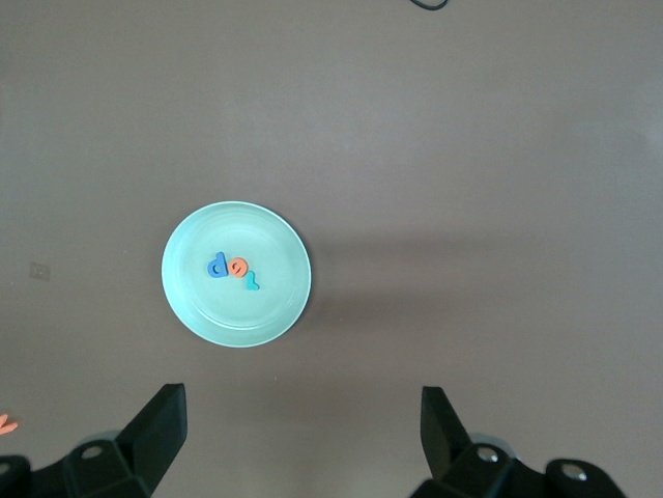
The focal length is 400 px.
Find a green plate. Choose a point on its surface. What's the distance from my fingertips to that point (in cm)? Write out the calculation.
Where the fingertips would meet: pixel (307, 396), depth ≈ 16.4 cm
Green plate: pixel (233, 316), depth ≈ 55.7 cm
Ahead = object depth - fingertip depth = 55.7 - 16.4 = 39.3 cm
Right of the fingertips ≈ -12.9 cm
Down from the fingertips ≈ 3.2 cm
Straight-line distance = √(ahead² + right² + down²) = √(39.3² + (-12.9)² + 3.2²) = 41.5 cm
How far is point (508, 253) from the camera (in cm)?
53.5
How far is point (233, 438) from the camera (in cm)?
59.7
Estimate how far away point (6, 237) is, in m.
0.557
